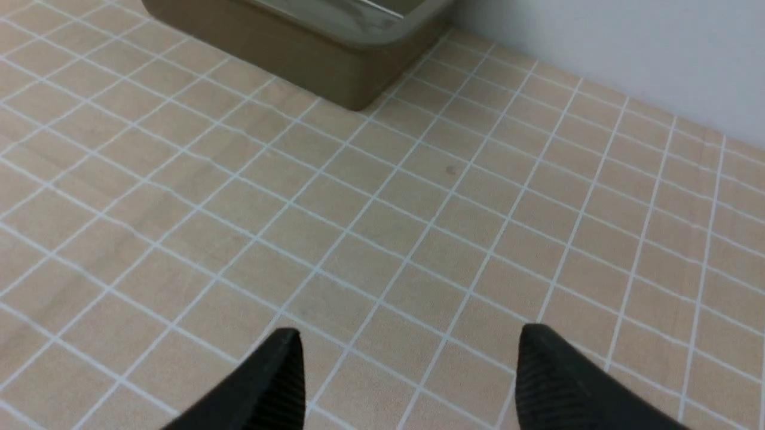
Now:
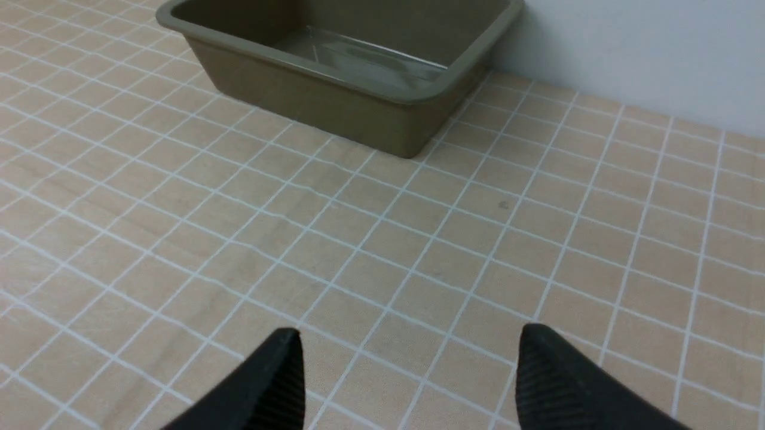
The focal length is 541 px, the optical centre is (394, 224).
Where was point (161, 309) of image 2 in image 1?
[56, 250]
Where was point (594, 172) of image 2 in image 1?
[545, 145]
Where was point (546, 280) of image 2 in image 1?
[486, 252]
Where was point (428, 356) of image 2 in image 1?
[355, 322]
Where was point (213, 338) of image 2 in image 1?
[115, 286]
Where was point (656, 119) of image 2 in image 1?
[611, 98]
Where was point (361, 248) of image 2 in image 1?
[294, 202]
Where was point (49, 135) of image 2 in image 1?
out of view
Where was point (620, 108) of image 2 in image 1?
[577, 83]
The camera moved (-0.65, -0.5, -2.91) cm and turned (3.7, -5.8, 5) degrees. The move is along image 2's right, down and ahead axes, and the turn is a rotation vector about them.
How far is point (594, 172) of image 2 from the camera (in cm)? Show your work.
Same point in image 1: (545, 145)
Lens distortion: small
With the camera's turn undone = (545, 145) rotated by (-3.7, 5.8, -5) degrees = (598, 163)
Shift in y = 163 − 172 = -9 px, too small to triangulate
Estimated depth ≈ 48.7 cm
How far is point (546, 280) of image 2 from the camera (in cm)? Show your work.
Same point in image 1: (486, 252)
Lens distortion: small
With the camera's turn undone = (486, 252) rotated by (-3.7, 5.8, -5) degrees = (548, 277)
Shift in y = 277 − 280 = -3 px, too small to triangulate
Estimated depth ≈ 40.0 cm
